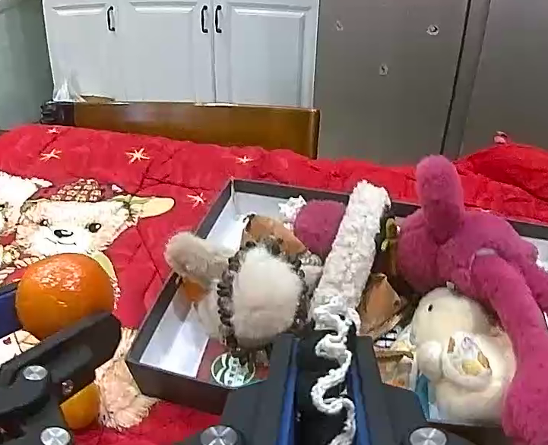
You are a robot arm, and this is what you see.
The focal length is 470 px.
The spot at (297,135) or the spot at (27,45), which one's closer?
The spot at (297,135)

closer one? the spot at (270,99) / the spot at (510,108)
The spot at (510,108)

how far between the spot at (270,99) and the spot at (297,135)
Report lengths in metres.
1.25m

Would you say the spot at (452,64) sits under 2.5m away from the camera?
Yes

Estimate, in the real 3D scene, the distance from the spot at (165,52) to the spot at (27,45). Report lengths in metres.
0.85m

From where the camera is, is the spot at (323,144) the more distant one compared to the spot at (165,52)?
No

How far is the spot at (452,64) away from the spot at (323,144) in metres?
0.46m

